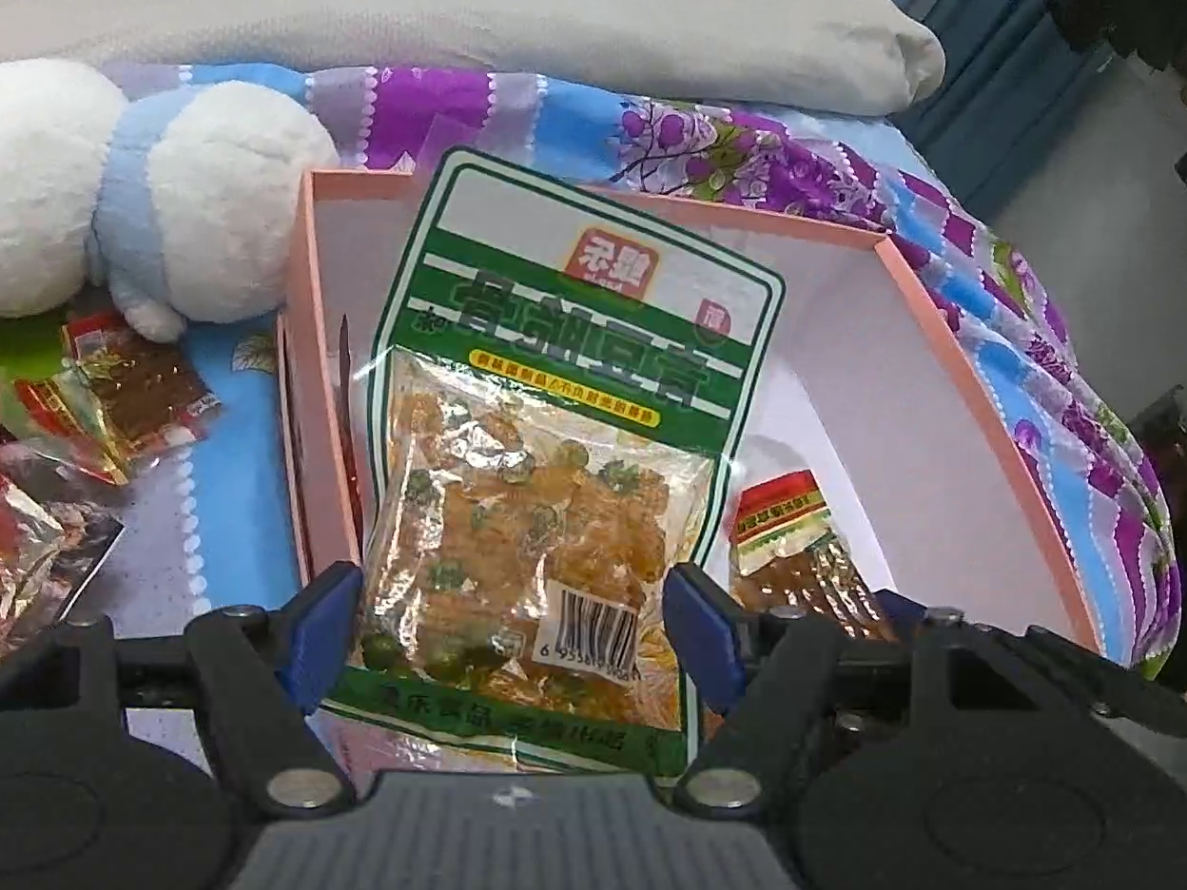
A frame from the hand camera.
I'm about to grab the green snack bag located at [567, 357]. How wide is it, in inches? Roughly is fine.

4

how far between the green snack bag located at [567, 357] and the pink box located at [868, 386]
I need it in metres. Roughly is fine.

0.31

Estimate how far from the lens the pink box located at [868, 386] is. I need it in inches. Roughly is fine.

16

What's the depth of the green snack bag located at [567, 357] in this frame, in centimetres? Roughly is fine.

18

